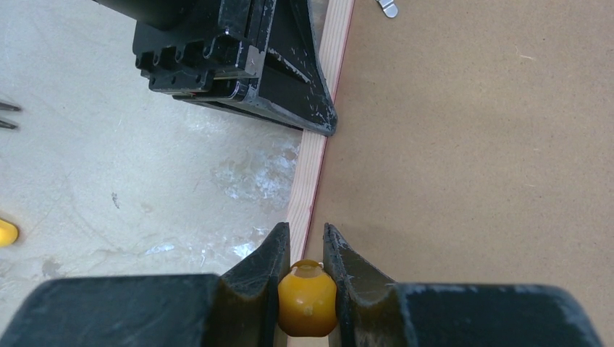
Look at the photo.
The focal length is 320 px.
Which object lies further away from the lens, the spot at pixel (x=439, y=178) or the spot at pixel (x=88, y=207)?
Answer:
spot at pixel (x=88, y=207)
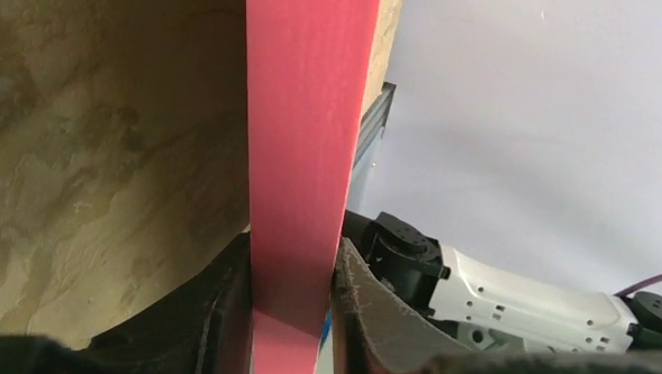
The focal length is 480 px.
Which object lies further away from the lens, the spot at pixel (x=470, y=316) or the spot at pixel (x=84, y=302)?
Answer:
spot at pixel (x=470, y=316)
